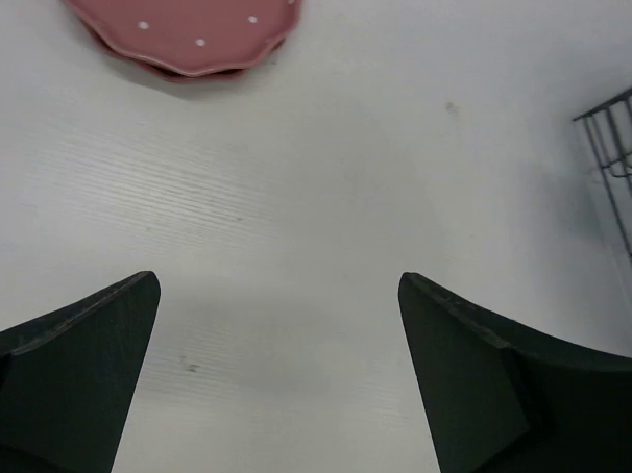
| gap fingertips the pink plate at pixel (192, 26) | 25 cm. |
